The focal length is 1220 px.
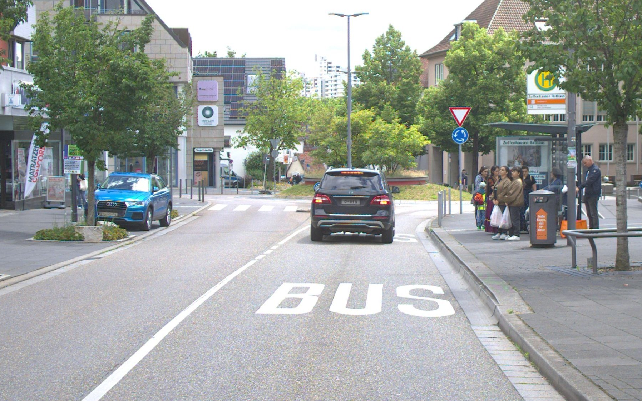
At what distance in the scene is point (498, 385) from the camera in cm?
917

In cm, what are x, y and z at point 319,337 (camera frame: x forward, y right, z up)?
(1207, -2, -134)

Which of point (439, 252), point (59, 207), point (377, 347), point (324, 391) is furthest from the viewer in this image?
point (59, 207)

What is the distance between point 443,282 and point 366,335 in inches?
252

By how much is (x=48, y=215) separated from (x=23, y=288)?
23038mm

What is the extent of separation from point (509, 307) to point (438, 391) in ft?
15.5

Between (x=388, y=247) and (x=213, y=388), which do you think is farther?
(x=388, y=247)

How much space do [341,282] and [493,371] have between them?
8.33 m

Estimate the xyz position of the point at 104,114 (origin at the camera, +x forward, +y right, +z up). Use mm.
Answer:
(30341, -5356, 2113)

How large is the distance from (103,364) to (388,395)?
2.66 meters

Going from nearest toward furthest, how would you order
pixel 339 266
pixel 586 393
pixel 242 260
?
pixel 586 393
pixel 339 266
pixel 242 260

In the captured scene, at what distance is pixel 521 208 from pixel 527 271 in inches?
291

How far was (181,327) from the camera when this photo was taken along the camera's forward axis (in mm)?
12529

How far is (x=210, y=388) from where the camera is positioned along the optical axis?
8997mm

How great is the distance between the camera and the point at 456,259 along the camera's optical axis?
23134 millimetres

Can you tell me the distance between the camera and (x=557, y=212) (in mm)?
22519

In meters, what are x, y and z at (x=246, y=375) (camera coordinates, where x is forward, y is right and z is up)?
(9.62, -0.59, -1.37)

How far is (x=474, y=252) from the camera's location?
75.9 feet

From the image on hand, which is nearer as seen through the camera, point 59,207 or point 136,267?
point 136,267

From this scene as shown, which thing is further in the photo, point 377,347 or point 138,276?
point 138,276

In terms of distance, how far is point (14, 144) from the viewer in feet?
134

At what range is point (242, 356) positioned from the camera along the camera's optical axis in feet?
34.8

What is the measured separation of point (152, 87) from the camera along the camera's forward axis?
2879 cm
